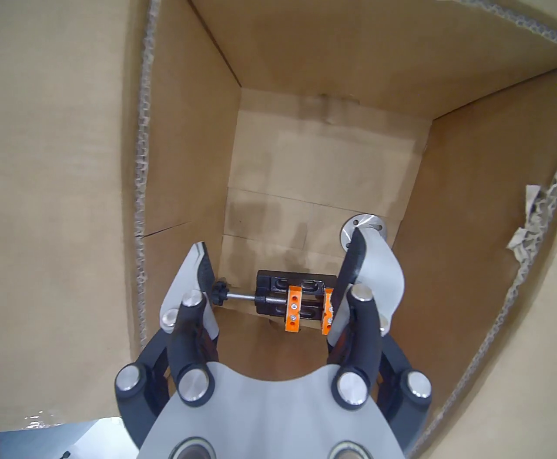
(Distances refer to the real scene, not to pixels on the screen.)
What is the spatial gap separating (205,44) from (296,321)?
0.927 ft

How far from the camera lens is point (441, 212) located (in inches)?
7.93

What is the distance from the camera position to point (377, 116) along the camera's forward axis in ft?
0.777

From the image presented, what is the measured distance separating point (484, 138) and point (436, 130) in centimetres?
7.2

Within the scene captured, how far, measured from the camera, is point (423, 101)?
0.196 m

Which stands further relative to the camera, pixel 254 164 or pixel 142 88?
pixel 254 164

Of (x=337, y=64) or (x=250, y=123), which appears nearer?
(x=337, y=64)

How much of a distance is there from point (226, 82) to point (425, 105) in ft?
0.670

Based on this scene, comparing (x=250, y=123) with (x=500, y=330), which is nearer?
(x=500, y=330)

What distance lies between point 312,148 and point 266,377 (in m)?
0.265

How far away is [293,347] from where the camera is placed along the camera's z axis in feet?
0.899

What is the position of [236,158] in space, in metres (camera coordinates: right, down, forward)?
(-0.048, -0.095, 0.267)

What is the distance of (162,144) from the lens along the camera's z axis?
0.146m

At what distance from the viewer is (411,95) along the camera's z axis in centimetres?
19.3

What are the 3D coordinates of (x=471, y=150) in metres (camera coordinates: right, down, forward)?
(0.172, -0.075, 0.174)

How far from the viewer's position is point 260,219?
0.284 metres

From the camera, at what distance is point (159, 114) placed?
13.6 centimetres
